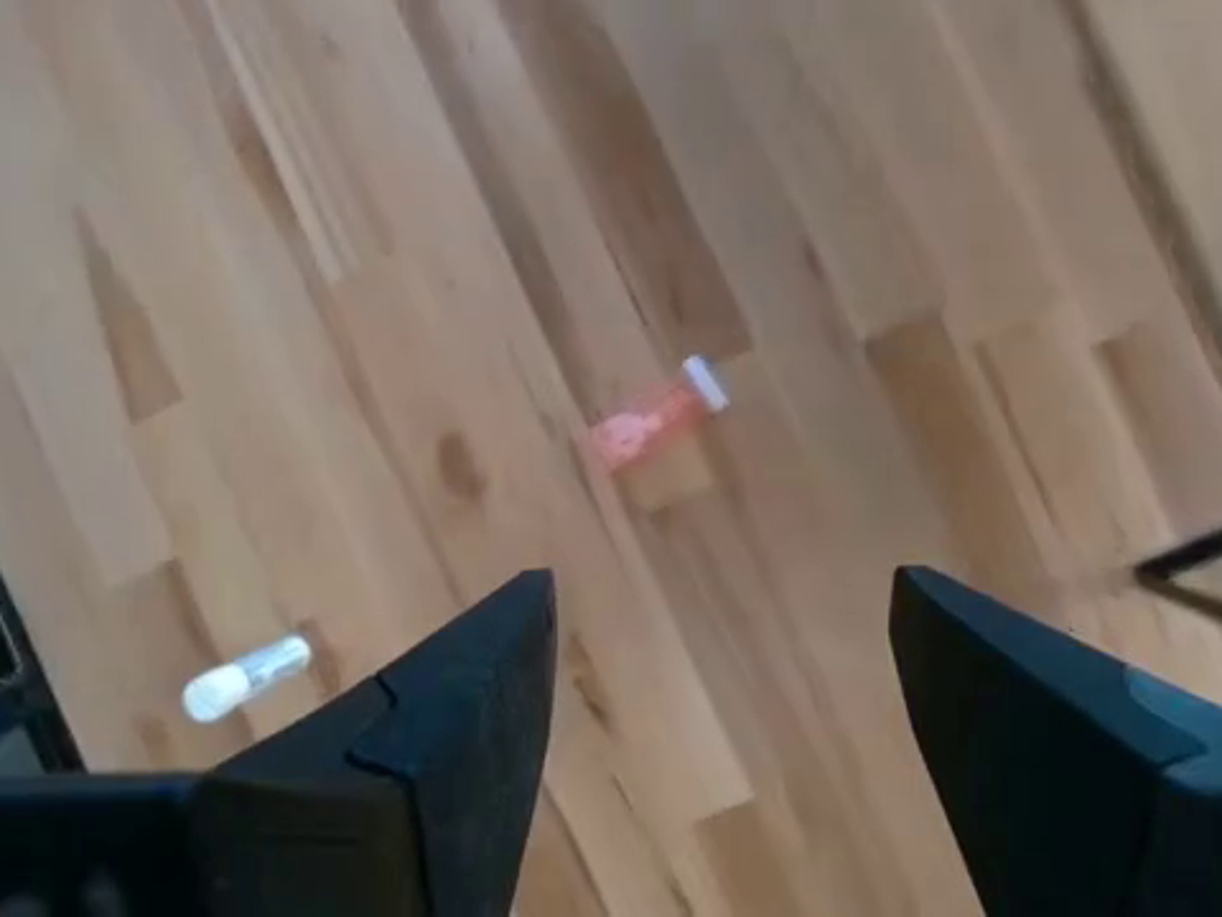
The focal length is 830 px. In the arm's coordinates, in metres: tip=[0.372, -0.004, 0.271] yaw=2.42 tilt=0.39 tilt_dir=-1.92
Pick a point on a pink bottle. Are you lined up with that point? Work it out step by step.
Pink bottle: at (655, 419)
Where the gripper would land: (769, 504)
Error right in the picture ~ -0.053 m
Error up in the picture ~ 0.040 m
Picture right, in the arm's axes = (cos(yaw), sin(yaw)) = (cos(2.42), sin(2.42)) = (-0.751, 0.661)
Picture up, in the arm's axes = (-sin(yaw), cos(yaw)) = (-0.661, -0.751)
Move = error right * picture right + error up * picture up = -0.053 * (-0.751, 0.661) + 0.040 * (-0.661, -0.751) = (0.013, -0.065) m
New position = tip + move = (0.372, -0.004) + (0.013, -0.065) = (0.385, -0.069) m
Length of the move = sqrt(0.013**2 + (-0.065)**2) = 0.066 m
Lined up (within 0.02 m)? 0.066 >= 0.02, so no
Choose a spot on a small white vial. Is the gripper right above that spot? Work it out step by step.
Small white vial: at (245, 676)
Where the gripper would land: (769, 504)
Error right in the picture ~ -0.223 m
Error up in the picture ~ -0.075 m
Picture right, in the arm's axes = (cos(yaw), sin(yaw)) = (cos(2.42), sin(2.42)) = (-0.751, 0.661)
Picture up, in the arm's axes = (-sin(yaw), cos(yaw)) = (-0.661, -0.751)
Move = error right * picture right + error up * picture up = -0.223 * (-0.751, 0.661) + (-0.075) * (-0.661, -0.751) = (0.217, -0.091) m
New position = tip + move = (0.372, -0.004) + (0.217, -0.091) = (0.589, -0.095) m
Length of the move = sqrt(0.217**2 + (-0.091)**2) = 0.235 m
Lined up (within 0.02 m)? 0.235 >= 0.02, so no
